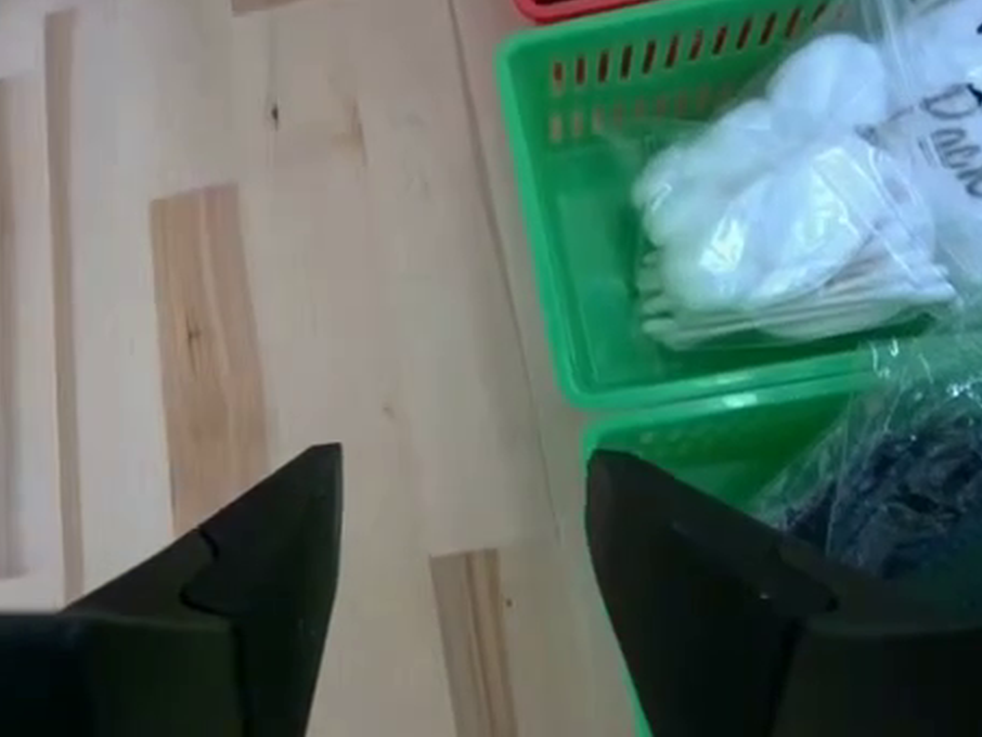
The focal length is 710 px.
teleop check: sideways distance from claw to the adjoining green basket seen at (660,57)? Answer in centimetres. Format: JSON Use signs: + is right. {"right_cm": 7.1}
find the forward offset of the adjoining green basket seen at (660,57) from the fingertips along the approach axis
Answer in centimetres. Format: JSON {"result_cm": 14.0}
